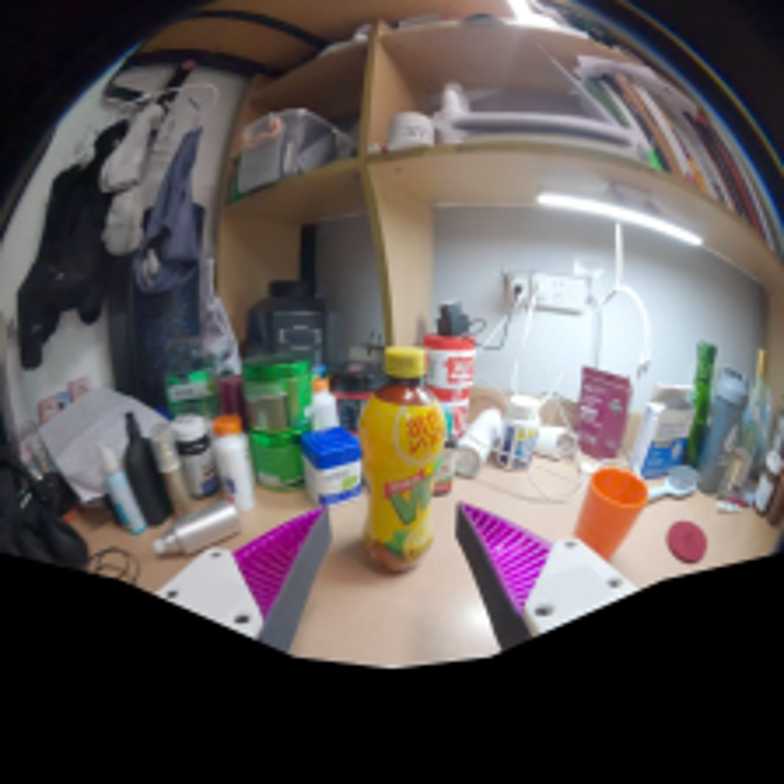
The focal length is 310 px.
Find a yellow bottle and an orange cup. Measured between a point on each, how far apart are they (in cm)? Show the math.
Yellow bottle: pixel (404, 460), depth ≈ 21.9 cm
Orange cup: pixel (617, 512), depth ≈ 20.7 cm
Difference across the image ≈ 20.9 cm
Depth difference = 21.9 − 20.7 = 1.2 cm
Total distance = √(difference across the image² + depth difference²) = √(20.9² + 1.2²) = 20.9 cm
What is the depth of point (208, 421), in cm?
43.1
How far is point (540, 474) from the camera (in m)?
0.437
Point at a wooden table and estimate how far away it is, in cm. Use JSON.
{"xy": [386, 603], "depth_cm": 22.5}
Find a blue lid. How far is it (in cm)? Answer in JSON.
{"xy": [330, 446], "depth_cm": 34.9}
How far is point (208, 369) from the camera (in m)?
0.467
